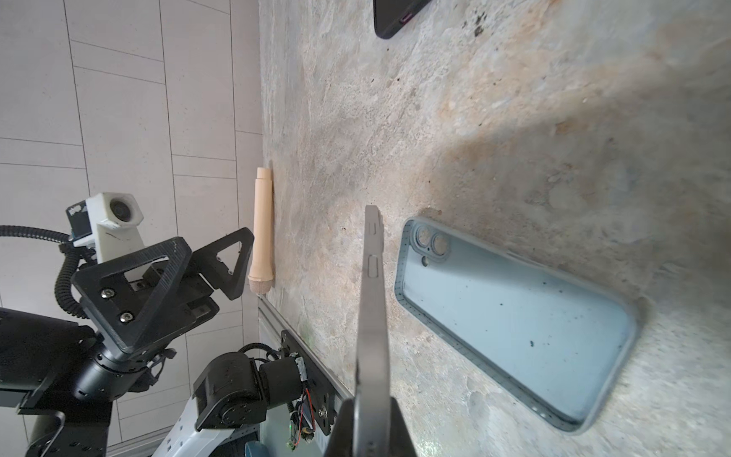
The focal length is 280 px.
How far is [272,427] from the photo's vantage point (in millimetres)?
629

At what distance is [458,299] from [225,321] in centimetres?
64.6

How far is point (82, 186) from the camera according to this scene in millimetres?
516

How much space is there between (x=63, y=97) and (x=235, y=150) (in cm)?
27.1

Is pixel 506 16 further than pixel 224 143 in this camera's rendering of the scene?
No

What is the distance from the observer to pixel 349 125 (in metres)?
0.322

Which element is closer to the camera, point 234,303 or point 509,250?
point 509,250

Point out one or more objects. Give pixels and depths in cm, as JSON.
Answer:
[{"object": "phone case", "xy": [514, 327], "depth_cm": 16.6}]

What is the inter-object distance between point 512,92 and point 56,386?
1.390 ft

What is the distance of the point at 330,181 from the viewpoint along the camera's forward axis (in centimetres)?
36.1

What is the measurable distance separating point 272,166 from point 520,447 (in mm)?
544

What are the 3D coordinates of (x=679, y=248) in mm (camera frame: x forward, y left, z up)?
(114, -125, -8)

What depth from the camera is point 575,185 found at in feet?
0.472

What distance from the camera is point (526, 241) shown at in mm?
163

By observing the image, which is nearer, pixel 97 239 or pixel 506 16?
pixel 506 16

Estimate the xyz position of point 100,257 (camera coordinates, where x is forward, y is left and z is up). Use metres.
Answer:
(0.242, 0.231, -0.023)

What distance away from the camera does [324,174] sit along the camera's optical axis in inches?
14.86

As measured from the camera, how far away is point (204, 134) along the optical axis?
2.016ft
